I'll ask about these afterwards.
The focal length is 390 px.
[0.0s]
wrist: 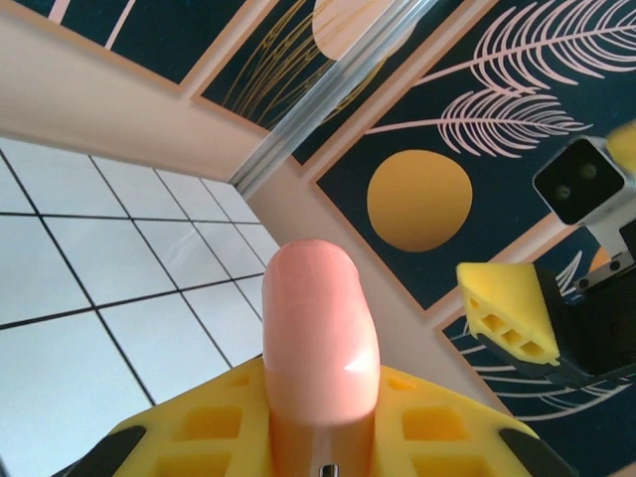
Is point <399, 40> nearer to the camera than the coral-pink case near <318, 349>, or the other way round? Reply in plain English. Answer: Checking the coral-pink case near <318, 349> against point <399, 40>, the one with less depth is the coral-pink case near <318, 349>.
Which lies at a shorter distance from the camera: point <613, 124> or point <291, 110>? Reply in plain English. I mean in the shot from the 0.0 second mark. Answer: Weighing point <613, 124> against point <291, 110> for camera distance, the nearer is point <613, 124>.
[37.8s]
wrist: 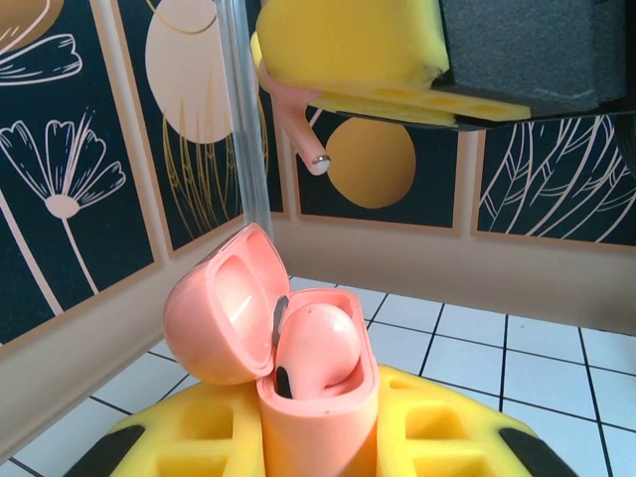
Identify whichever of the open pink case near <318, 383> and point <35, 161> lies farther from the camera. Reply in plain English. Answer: Between the open pink case near <318, 383> and point <35, 161>, the greater distance from the camera belongs to point <35, 161>.
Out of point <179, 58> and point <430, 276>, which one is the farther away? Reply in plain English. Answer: From the camera's viewpoint, the farther of point <179, 58> and point <430, 276> is point <430, 276>.
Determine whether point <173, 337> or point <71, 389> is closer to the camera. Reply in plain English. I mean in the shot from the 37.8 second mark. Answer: Between point <71, 389> and point <173, 337>, the nearer to the camera turns out to be point <173, 337>.
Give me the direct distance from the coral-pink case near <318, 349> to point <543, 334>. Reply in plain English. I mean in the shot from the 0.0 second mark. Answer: The distance separating the coral-pink case near <318, 349> and point <543, 334> is roughly 18.0 cm.
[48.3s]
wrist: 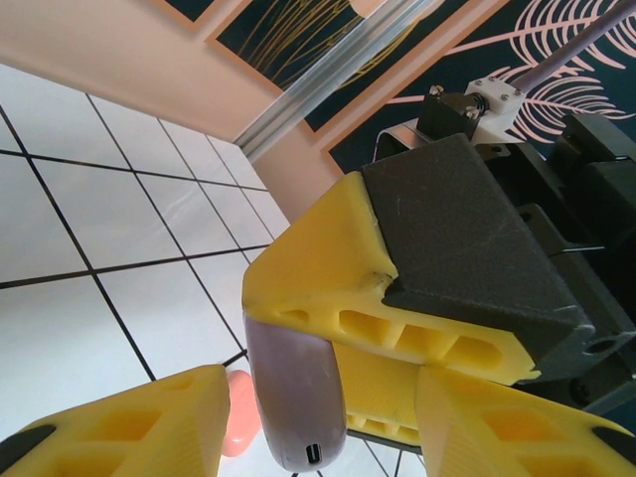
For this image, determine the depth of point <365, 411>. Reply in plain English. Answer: From the viewpoint of this photo, point <365, 411> is 12.1 cm away.
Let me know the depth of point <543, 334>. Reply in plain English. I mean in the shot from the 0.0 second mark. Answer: From where the picture was taken, point <543, 334> is about 20.0 cm away.
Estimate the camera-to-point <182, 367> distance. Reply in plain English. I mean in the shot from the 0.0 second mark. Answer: Seen from the camera, point <182, 367> lies at a depth of 34.0 cm.
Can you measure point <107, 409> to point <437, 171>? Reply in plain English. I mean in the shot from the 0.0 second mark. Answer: Straight-line distance, point <107, 409> to point <437, 171>: 58.1 cm.
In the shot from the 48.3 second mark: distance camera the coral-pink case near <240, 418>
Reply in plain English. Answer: The range from the camera to the coral-pink case near <240, 418> is 26.4 cm.
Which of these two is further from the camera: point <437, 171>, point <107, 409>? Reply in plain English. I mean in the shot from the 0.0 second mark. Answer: Of point <437, 171> and point <107, 409>, the more distant from the viewpoint is point <437, 171>.
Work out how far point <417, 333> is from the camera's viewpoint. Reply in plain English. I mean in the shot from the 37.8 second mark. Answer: Point <417, 333> is at a depth of 60.8 cm.
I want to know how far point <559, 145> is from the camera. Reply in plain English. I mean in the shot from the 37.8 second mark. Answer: Point <559, 145> is at a depth of 58.3 cm.
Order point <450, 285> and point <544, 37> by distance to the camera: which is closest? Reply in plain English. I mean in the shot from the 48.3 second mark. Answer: The nearer to the camera, of point <450, 285> and point <544, 37>, is point <450, 285>.
